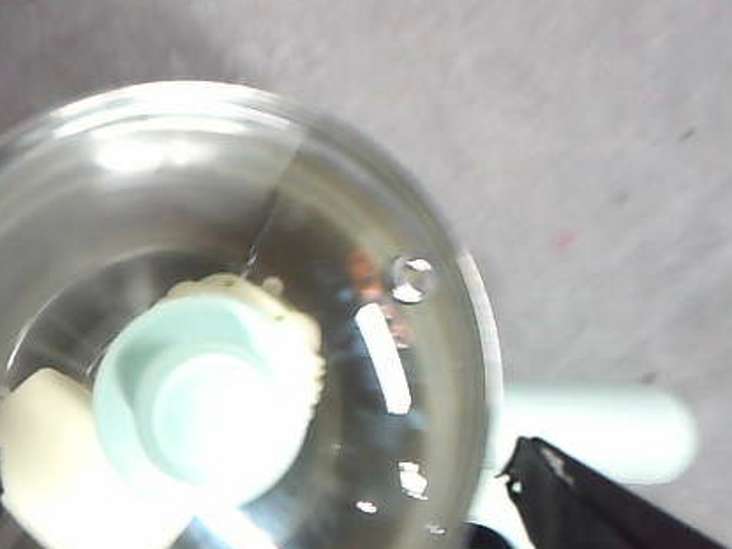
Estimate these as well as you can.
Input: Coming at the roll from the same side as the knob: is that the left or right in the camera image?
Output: right
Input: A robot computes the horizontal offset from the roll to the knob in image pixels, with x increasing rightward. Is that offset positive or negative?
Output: positive
